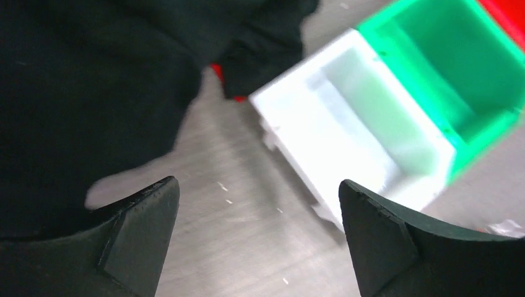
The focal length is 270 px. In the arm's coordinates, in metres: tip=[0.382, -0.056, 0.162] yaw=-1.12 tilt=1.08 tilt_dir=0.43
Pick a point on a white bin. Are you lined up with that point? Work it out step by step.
White bin: pixel (348, 127)
Where the gripper would land, going straight down: (252, 194)
Error right in the picture ≈ 0.109 m
Error up in the picture ≈ 0.077 m
Picture right, in the arm's axes = (cos(yaw), sin(yaw)) = (cos(-1.12), sin(-1.12)) = (0.436, -0.900)
Picture up, in the arm's axes = (-sin(yaw), cos(yaw)) = (0.900, 0.436)
Move = error right × picture right + error up × picture up = 0.109 × (0.436, -0.900) + 0.077 × (0.900, 0.436) = (0.117, -0.065) m
Goal = tip + move = (0.382, -0.056) + (0.117, -0.065) = (0.499, -0.121) m
Length of the move = √(0.117² + (-0.065)²) = 0.134 m
Lined up (within 0.02 m)? 0.134 ≥ 0.02, so no
